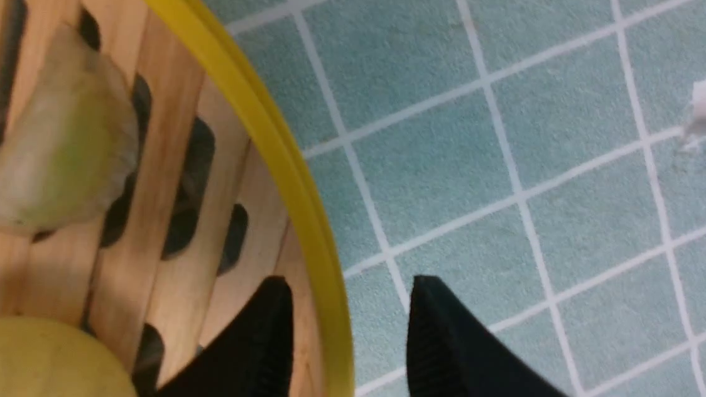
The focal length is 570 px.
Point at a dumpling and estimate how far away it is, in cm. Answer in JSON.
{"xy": [55, 151], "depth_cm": 11.3}
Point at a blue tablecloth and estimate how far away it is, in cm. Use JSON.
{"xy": [439, 165], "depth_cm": 17.5}
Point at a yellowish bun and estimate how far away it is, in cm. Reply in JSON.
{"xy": [18, 359], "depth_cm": 11.0}
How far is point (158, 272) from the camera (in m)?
0.137
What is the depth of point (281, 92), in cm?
16.1
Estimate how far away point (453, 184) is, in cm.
17.7
